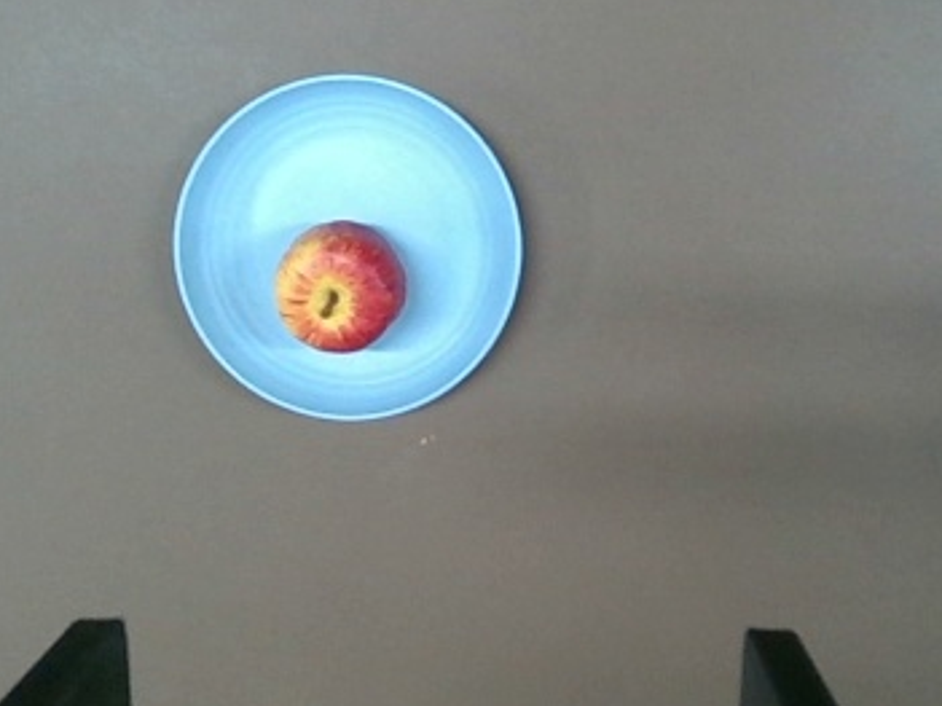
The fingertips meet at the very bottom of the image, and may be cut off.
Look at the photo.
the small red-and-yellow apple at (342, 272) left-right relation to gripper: Left.
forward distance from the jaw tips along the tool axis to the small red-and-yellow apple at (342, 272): 0.402 m.
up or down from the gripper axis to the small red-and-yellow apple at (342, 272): Up.
